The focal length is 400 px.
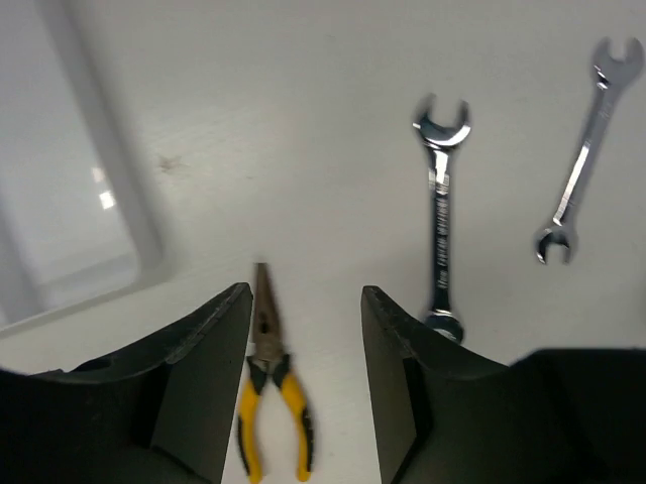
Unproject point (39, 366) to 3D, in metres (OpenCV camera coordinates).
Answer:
(-0.209, 0.088, 0.292)

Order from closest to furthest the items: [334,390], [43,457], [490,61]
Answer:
[43,457]
[490,61]
[334,390]

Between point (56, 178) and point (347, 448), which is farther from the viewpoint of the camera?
point (347, 448)

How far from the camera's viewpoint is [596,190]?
10.57 inches

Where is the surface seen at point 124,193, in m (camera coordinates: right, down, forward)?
(-0.135, -0.039, 0.273)

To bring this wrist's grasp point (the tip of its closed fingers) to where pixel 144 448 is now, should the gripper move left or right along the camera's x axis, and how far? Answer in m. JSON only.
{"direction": "left", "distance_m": 0.023}

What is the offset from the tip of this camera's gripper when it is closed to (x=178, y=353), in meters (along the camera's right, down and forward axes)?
(-0.024, 0.005, -0.068)

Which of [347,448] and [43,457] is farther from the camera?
[347,448]

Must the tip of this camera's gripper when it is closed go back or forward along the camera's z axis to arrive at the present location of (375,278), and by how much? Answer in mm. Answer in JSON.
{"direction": "forward", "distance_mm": 130}

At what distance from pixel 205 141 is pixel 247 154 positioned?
0.03 meters

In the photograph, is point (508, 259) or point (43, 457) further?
point (508, 259)

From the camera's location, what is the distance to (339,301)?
282 millimetres

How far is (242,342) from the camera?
0.14m

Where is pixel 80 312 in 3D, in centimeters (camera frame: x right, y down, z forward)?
(-17.5, 4.6, 28.6)

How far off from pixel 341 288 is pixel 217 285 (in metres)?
0.09

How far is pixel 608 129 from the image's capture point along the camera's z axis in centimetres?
26.3

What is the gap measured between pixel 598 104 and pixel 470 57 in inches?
3.59

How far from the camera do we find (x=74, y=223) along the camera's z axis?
275 millimetres

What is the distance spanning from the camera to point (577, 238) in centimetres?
27.3

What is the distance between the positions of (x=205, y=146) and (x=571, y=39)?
0.25 meters

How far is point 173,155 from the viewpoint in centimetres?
27.0

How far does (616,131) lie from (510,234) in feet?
0.32

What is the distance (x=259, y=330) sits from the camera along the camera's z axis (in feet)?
0.91

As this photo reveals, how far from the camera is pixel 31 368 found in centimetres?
29.2

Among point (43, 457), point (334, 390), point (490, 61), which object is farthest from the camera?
point (334, 390)

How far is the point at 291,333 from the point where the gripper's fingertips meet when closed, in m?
0.14
